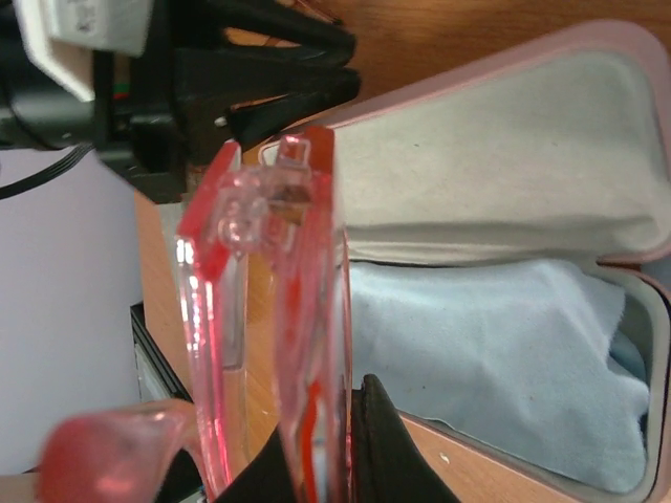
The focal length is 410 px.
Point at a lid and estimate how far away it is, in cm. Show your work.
Position in the image: (527, 152)
Endpoints: (494, 56), (496, 260)
Apparent size = √((496 − 494)² + (260 − 56)²) = 204 px
Physical size ≈ 7.6 cm
Distance = focal length × physical size / apparent size = 410 × 7.6 / 204 = 15.3 cm
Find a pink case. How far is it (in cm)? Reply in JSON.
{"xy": [619, 37], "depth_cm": 11.6}
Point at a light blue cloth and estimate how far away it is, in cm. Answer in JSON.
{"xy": [501, 353], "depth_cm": 16.2}
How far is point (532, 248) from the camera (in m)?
0.15
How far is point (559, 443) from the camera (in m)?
0.15
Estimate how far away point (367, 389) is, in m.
0.08
